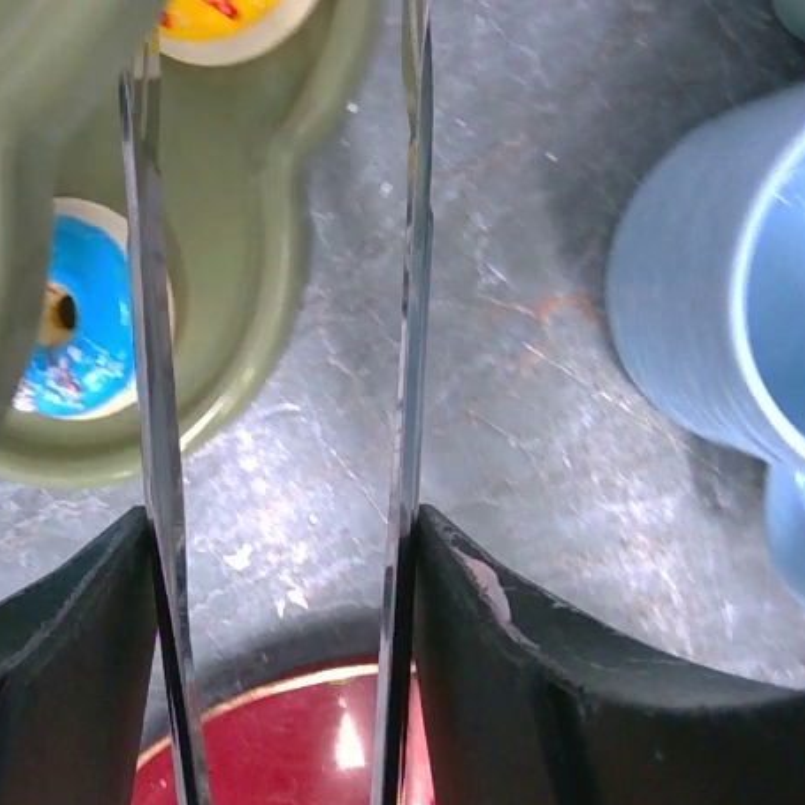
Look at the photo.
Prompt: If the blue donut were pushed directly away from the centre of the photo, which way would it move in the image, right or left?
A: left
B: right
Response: A

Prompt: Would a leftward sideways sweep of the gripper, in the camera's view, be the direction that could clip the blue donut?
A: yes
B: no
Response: A

